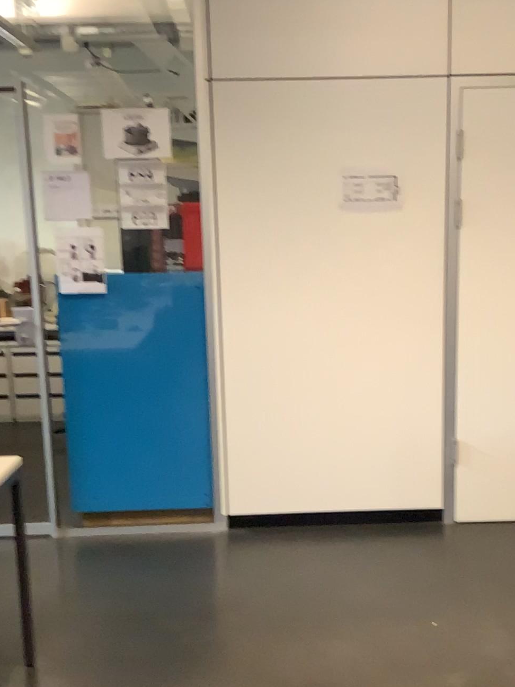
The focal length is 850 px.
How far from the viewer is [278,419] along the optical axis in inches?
158

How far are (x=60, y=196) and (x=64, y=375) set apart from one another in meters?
0.83

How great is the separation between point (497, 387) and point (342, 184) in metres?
1.21

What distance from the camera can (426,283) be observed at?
392cm

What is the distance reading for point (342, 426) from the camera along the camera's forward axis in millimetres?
4020

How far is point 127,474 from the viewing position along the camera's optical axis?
161 inches

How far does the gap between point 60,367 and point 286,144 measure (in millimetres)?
1476

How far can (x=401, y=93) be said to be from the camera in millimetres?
3788

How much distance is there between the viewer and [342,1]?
374 cm

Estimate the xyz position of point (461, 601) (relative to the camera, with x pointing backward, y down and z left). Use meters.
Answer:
(-3.20, 1.00, -0.79)

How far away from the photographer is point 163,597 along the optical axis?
11.0 feet

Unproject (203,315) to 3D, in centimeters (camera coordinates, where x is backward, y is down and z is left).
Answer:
(-401, -13, 25)

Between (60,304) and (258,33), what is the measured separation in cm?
151

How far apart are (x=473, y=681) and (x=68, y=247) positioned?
2.52 m

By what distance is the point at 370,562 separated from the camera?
3.62 meters

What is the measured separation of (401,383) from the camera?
3988 mm

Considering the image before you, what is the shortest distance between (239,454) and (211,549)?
48cm

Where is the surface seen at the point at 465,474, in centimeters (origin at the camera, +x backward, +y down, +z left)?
(-404, 64, -101)
